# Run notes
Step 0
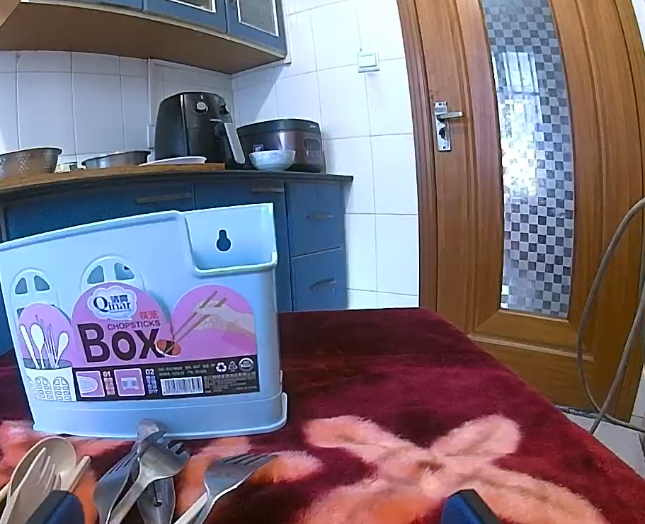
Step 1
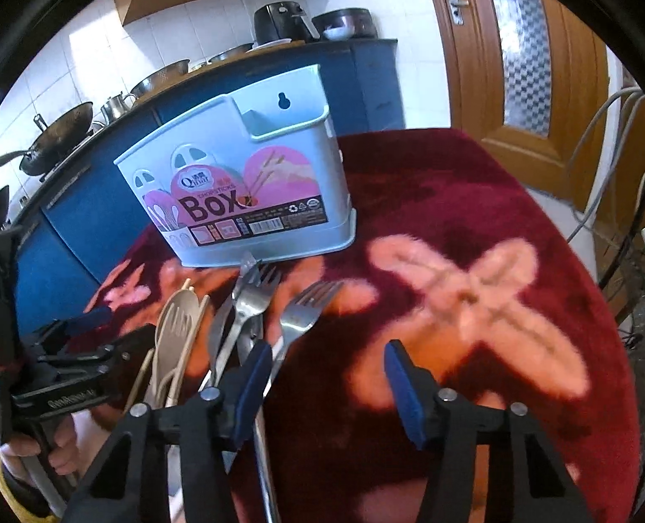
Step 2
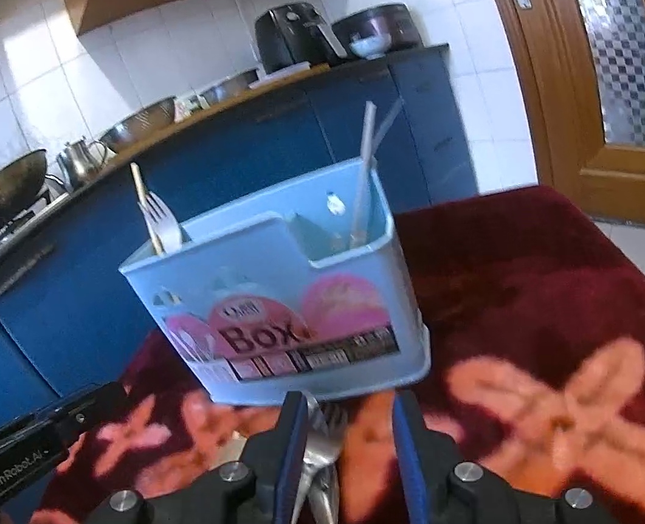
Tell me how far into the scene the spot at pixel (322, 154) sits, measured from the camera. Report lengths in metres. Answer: 0.952 m.
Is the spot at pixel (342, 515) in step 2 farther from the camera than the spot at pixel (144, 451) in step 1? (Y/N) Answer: Y.
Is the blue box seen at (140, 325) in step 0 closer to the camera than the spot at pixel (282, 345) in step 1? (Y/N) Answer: N.
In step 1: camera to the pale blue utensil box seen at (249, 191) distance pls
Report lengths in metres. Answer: 0.175 m.
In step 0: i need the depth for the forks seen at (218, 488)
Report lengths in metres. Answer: 0.168 m.
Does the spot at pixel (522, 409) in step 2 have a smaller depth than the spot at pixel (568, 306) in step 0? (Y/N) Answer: Y.
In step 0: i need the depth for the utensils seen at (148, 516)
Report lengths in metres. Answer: 0.152 m.
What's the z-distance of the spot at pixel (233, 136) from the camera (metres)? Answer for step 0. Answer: 1.279 m.
